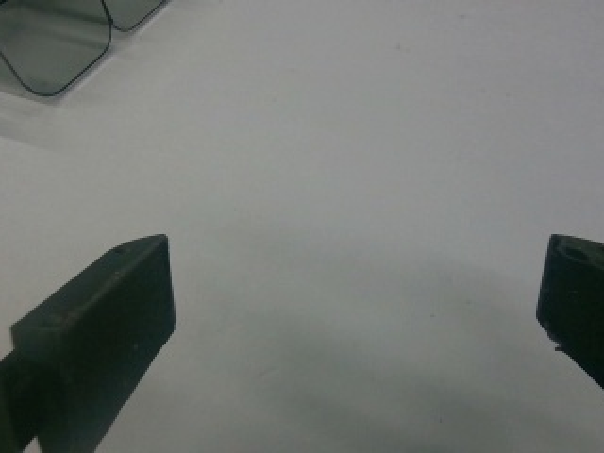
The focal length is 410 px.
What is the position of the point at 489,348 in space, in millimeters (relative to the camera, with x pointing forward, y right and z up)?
(124, 58, -37)

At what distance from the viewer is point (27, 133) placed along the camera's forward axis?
0.613 feet

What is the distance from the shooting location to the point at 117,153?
177mm

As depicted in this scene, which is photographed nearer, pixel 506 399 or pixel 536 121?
pixel 506 399

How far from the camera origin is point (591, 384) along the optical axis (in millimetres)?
116

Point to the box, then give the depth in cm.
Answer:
(31, 48), 18.0 cm

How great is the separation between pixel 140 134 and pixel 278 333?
0.112 metres

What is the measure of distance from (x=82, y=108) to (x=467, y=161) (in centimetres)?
17.6

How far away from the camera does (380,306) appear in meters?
0.133

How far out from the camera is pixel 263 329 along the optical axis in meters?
0.130

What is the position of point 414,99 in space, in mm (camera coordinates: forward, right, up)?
(191, 53, 60)

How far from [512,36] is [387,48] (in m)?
0.069

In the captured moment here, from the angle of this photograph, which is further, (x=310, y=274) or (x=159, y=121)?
(x=159, y=121)

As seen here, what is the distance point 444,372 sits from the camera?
0.120 m

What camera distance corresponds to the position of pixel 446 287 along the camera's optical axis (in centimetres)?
13.6

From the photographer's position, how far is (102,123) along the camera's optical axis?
0.189 meters

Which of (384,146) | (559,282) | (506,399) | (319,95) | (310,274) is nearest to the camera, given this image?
(559,282)

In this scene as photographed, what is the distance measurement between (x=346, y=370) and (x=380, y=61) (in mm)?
157
